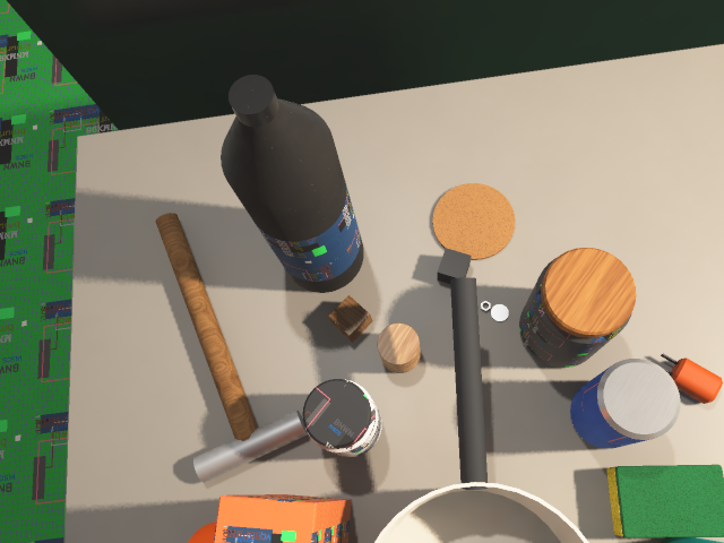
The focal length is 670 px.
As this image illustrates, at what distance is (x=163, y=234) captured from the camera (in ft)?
2.412

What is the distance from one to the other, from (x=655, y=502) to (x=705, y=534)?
0.047m

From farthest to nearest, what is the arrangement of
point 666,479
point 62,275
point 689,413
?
point 62,275
point 689,413
point 666,479

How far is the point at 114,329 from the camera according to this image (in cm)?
73.1

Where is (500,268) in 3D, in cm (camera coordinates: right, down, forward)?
(14.7, -0.3, 70.9)

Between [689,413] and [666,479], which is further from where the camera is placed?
[689,413]

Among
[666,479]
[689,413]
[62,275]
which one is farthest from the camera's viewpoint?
[62,275]

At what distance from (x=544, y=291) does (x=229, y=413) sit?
1.079ft

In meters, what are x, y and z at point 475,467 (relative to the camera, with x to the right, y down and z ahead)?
(0.092, 0.158, 0.539)

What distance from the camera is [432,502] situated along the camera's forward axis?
64.0 centimetres

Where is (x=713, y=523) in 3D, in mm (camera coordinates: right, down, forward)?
(308, 221, 580)

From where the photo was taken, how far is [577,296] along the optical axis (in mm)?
549

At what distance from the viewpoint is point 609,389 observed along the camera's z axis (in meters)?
0.542

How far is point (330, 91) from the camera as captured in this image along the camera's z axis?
3.058 feet

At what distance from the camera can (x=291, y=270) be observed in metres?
0.671

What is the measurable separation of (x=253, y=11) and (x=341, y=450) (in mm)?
501

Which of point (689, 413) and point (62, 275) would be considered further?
point (62, 275)

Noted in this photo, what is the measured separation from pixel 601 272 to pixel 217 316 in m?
0.396

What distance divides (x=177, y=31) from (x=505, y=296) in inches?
19.10

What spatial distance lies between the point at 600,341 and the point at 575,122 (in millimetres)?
305

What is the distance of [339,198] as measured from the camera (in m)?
0.559

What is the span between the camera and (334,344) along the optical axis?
702mm
